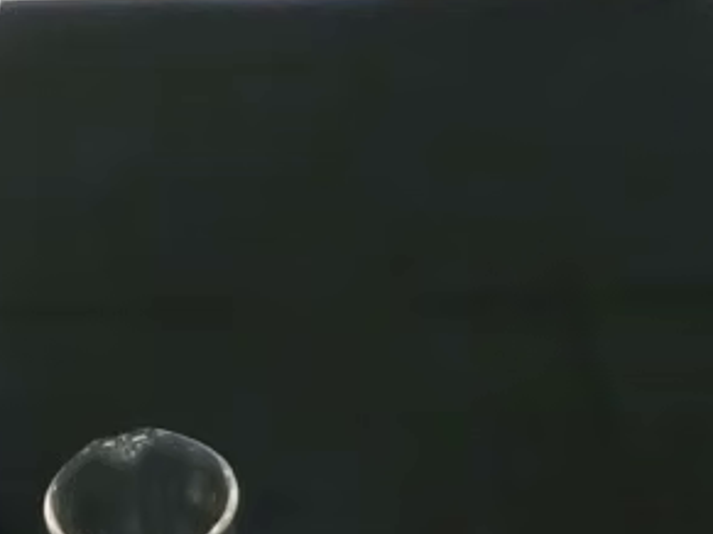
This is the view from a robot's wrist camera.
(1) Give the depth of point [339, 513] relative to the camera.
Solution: 64.4 cm
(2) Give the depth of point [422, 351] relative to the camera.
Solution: 73.0 cm
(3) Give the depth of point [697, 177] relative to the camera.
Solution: 84.9 cm
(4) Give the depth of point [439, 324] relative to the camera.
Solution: 74.7 cm
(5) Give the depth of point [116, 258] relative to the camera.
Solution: 78.8 cm
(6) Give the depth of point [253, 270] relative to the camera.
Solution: 78.0 cm
